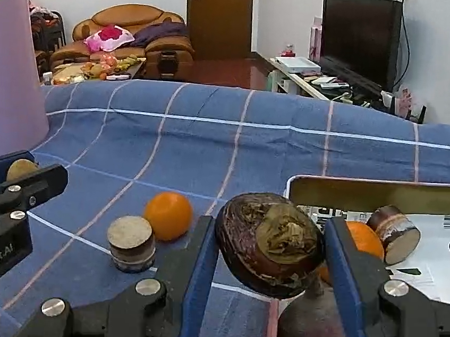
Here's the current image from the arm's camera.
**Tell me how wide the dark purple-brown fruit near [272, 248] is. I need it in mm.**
About 40 mm

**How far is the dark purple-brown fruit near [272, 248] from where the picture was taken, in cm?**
About 10.2 cm

